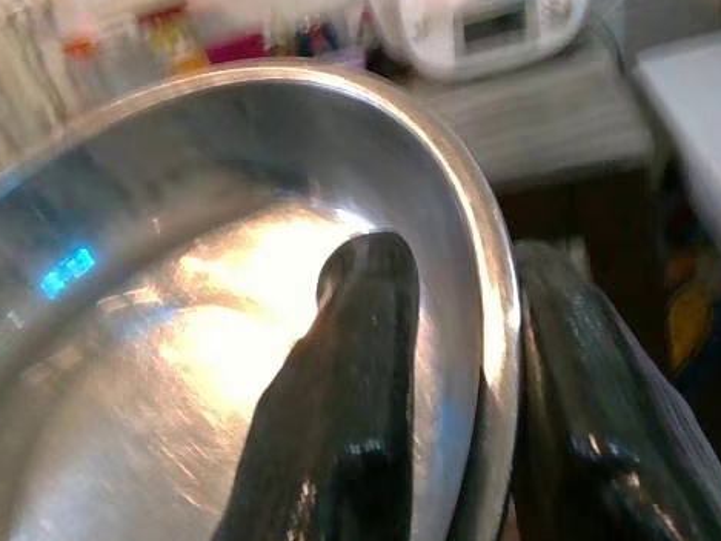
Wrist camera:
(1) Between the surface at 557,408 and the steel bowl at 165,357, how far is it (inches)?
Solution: 4.8 inches
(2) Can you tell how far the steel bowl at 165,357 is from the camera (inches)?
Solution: 6.4 inches
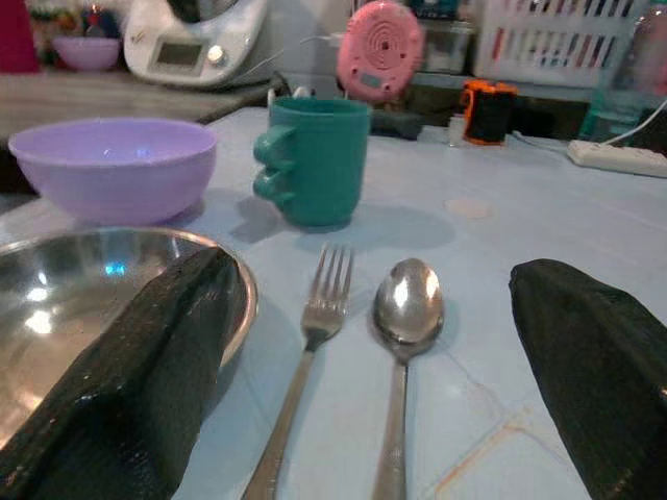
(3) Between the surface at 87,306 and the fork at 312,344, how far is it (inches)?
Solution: 5.0 inches
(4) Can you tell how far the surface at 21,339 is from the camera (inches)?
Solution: 8.2 inches
